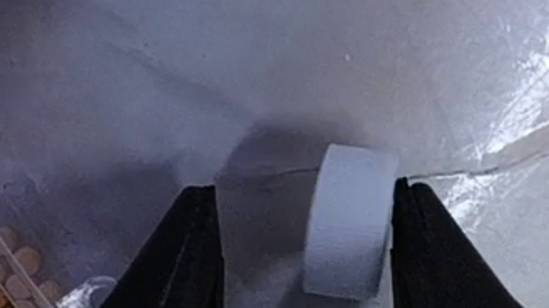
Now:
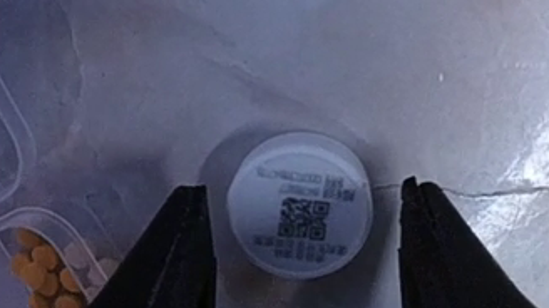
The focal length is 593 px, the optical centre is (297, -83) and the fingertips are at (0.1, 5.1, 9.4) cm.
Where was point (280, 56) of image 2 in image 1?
[181, 39]
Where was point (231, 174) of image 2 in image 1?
[138, 157]
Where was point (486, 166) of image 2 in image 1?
[401, 149]
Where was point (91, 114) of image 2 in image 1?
[2, 103]
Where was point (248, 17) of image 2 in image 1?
[148, 0]
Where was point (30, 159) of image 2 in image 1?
out of view
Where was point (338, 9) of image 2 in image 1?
out of view
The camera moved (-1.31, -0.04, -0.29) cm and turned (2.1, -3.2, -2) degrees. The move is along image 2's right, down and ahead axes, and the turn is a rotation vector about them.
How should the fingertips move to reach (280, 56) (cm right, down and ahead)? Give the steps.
In image 1: (181, 39)
Lens distortion: small
Without the rotation = (181, 39) rotated by (-2.1, 3.2, 2) degrees = (210, 57)
Disparity in x = 210 − 280 = -70 px
Pixels from centre = 210 − 297 = -87 px
Depth = (focal length × move right − pixels from centre × move ahead) ÷ disparity = (593 × (-1.31) − (-87) × (-0.29)) ÷ (-70) = (-776.83 − 25.23) ÷ (-70) = -802.06 ÷ (-70) = 11.5 cm
Right of the camera = (x − centre x) × depth ÷ focal length = (280 − 297) × 11.5 ÷ 593 = -0.3 cm
Down from the camera = (y − centre y) × depth ÷ focal length = (56 − (-83)) × 11.5 ÷ 593 = 2.7 cm
From the fingertips = (right, down, depth) − fingertips = (-0.3, 2.7, 11.5) − (0.1, 5.1, 9.4) = (-0.4, -2.4, 2.1) cm
Between the fingers? no
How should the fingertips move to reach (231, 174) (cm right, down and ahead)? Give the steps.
In image 1: (138, 157)
Lens distortion: too large to triangulate
Depth by eye ≈ 10.5 cm
Right of the camera ≈ -1.3 cm
Down from the camera ≈ 4.9 cm
From the fingertips = (right, down, depth) − fingertips = (-1.3, 4.9, 10.5) − (0.1, 5.1, 9.4) = (-1.4, -0.2, 1.1) cm
Between the fingers? maybe
